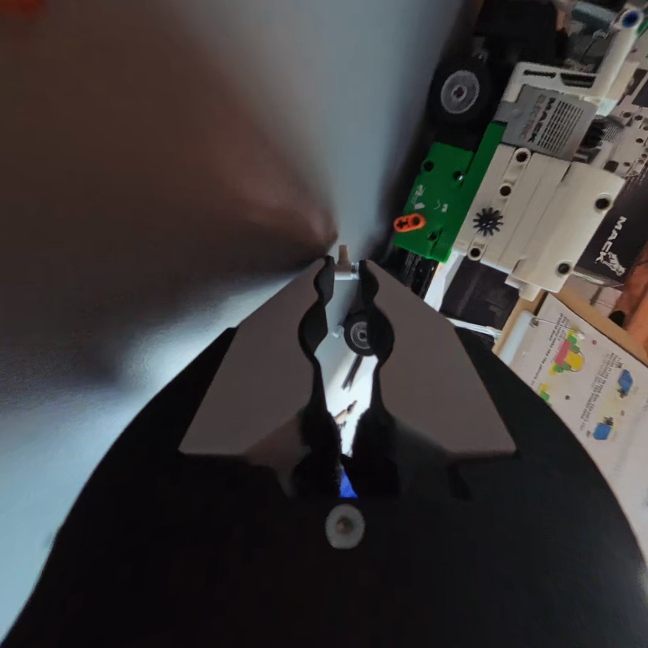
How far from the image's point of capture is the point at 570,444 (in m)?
0.063

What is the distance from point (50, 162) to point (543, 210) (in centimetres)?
17.2

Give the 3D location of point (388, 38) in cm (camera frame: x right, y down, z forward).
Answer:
(2.4, -10.4, 11.0)

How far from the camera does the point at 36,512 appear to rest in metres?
0.092

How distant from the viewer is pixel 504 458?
0.204 ft

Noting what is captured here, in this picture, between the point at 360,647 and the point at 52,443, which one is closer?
the point at 360,647

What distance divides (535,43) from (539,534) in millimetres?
182

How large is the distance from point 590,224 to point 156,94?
0.171 m

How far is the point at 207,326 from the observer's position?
0.109m

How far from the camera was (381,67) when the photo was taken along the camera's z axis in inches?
4.52

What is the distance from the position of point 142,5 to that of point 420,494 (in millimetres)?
95

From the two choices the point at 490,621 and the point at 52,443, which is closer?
the point at 490,621

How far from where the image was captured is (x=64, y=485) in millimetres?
95

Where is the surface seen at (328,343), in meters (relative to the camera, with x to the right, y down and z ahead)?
(0.005, 0.011, 0.211)

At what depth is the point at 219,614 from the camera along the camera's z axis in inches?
1.81

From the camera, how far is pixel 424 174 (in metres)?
0.164

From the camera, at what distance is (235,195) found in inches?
3.59

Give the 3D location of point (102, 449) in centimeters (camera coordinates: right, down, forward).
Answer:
(-5.9, 3.3, 9.9)

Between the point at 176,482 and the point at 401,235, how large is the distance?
0.507ft

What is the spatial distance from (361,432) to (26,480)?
0.092 metres
